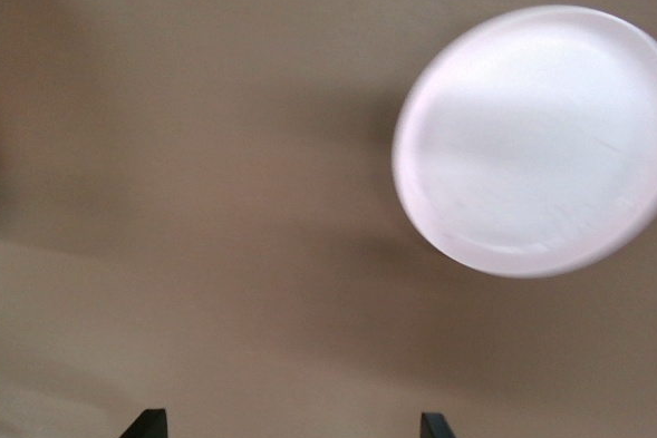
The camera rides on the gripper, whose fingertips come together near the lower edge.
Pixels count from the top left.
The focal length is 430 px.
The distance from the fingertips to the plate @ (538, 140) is 26.6 cm.
